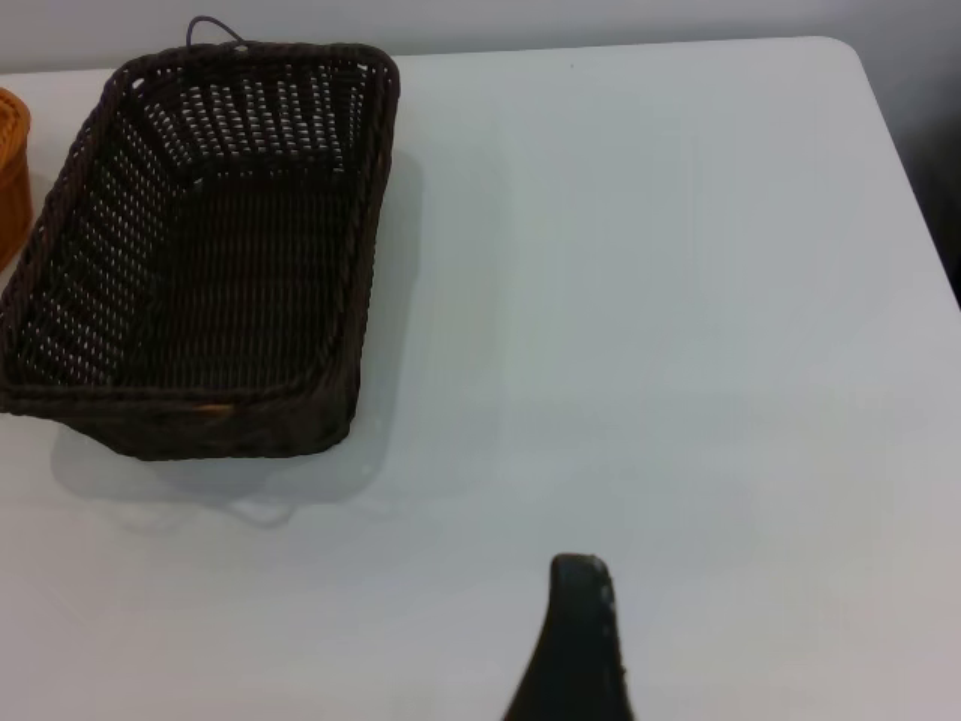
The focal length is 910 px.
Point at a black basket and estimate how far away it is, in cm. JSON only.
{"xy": [203, 256], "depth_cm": 62.0}
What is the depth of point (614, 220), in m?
0.627
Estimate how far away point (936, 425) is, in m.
0.528
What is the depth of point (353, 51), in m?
0.594
